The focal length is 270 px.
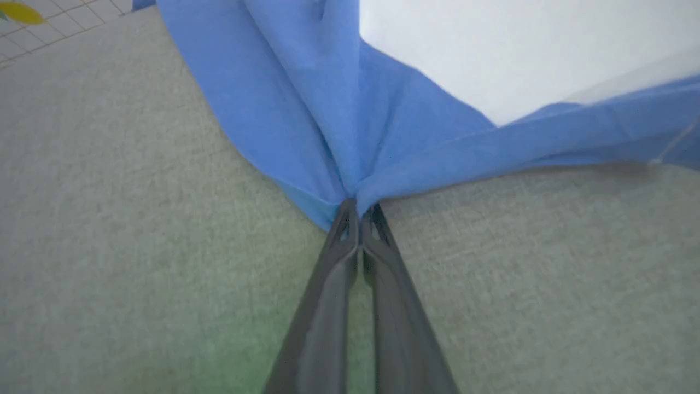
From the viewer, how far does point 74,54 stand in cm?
16.8

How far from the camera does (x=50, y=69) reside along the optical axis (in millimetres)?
169

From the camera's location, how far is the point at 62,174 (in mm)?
130

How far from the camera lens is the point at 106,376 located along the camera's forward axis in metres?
0.095

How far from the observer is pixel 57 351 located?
0.102 metres

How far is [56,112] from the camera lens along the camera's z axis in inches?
5.91

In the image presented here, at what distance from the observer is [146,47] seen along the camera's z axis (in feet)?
0.501

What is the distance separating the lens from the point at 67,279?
4.32 inches

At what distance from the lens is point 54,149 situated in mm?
139
